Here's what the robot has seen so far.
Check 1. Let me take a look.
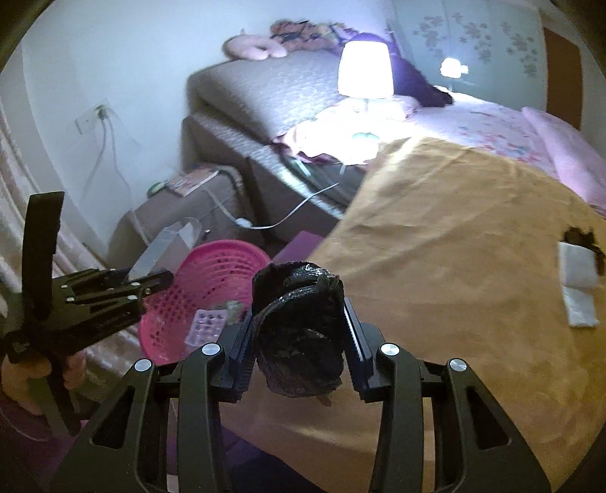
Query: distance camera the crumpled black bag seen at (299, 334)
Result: about 9.2 centimetres
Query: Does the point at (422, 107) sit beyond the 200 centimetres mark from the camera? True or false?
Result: false
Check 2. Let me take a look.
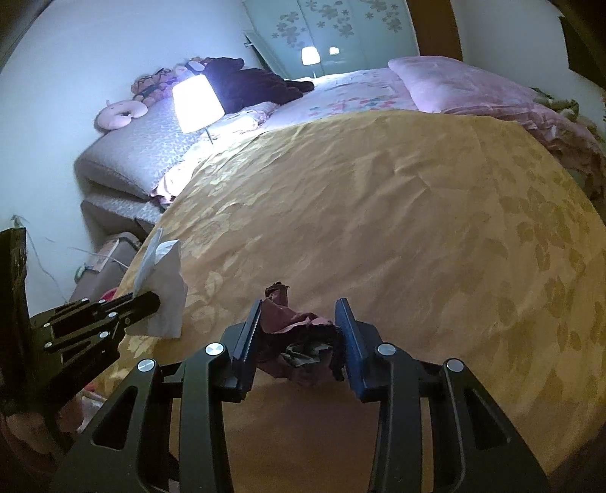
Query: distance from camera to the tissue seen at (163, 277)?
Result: about 16.0 centimetres
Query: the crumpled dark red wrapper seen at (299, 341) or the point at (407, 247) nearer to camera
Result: the crumpled dark red wrapper seen at (299, 341)
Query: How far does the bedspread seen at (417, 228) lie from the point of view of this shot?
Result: about 16.4 centimetres
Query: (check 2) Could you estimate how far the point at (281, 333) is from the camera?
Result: about 9.8 centimetres
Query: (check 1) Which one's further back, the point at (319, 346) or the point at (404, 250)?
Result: the point at (404, 250)
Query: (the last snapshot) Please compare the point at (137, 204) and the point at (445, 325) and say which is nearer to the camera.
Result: the point at (445, 325)
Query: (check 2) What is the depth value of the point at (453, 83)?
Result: about 50.8 centimetres
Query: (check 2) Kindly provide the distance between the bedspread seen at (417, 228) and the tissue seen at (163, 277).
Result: about 20.2 centimetres
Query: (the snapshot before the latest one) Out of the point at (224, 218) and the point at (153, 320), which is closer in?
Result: the point at (153, 320)
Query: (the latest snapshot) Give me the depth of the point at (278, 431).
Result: about 10.0 centimetres
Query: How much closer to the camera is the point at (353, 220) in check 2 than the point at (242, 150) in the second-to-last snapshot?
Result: 64.7 centimetres
